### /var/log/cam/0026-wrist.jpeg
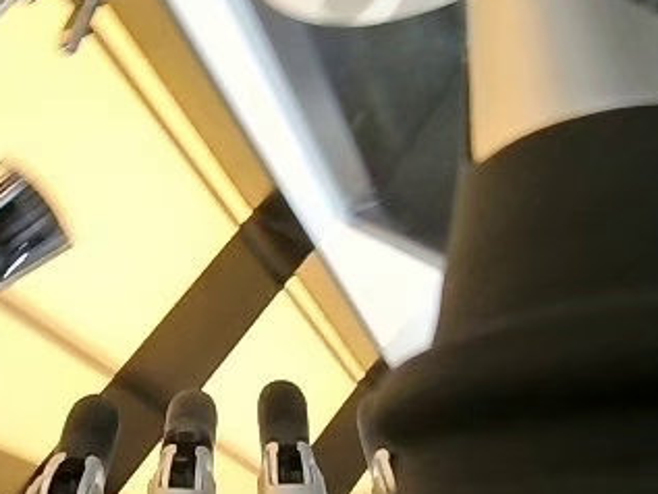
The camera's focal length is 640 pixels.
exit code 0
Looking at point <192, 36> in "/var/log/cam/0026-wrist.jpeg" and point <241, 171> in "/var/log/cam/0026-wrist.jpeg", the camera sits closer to point <192, 36> in "/var/log/cam/0026-wrist.jpeg".
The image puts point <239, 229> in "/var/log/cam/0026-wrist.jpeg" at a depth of 68.8 cm.
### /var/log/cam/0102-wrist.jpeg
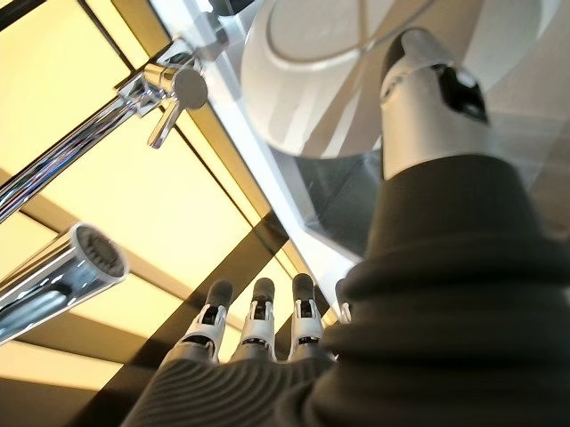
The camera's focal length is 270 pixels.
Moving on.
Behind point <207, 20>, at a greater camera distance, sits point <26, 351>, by 12.6 cm.
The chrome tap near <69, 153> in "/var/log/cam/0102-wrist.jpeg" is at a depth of 33.5 cm.
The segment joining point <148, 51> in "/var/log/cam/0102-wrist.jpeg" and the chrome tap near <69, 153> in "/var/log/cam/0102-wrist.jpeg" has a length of 15.9 cm.
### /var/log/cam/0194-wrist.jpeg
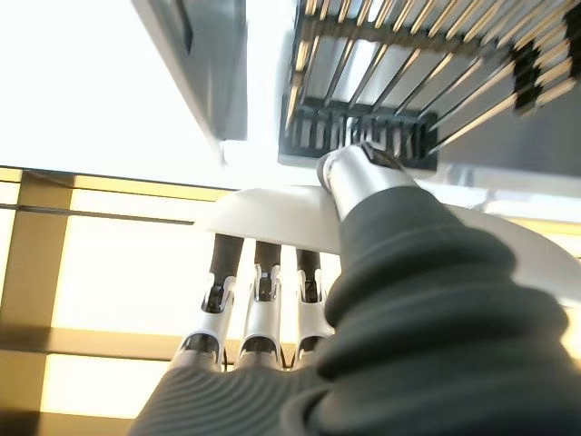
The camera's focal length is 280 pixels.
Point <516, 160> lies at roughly 35.8 cm from the camera.
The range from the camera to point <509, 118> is 35.5 cm.
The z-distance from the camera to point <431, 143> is 33.0 cm.
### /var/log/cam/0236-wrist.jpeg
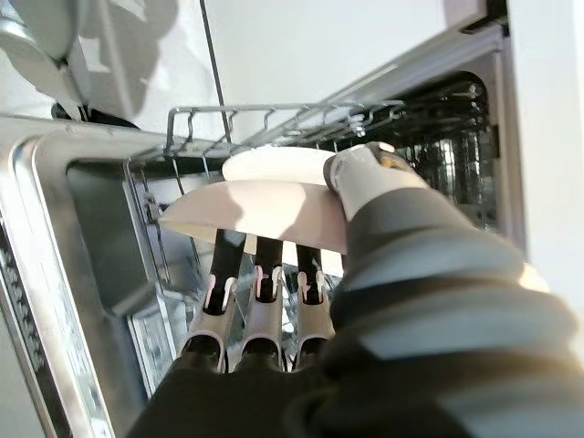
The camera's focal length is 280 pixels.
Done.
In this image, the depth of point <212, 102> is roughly 80.0 cm.
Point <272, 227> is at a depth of 10.1 cm.
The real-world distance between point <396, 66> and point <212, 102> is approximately 60.4 cm.
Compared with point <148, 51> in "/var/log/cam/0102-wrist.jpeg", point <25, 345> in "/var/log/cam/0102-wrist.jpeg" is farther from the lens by 6.9 cm.
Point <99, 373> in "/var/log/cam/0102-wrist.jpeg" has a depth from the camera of 52.9 cm.
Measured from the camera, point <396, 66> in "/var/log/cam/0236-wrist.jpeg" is 33.3 cm away.
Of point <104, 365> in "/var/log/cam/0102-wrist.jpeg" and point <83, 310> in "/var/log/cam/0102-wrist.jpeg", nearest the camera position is point <83, 310> in "/var/log/cam/0102-wrist.jpeg".
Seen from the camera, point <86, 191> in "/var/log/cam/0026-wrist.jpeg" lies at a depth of 53.3 cm.
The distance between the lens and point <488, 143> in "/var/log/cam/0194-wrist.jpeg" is 35.2 cm.
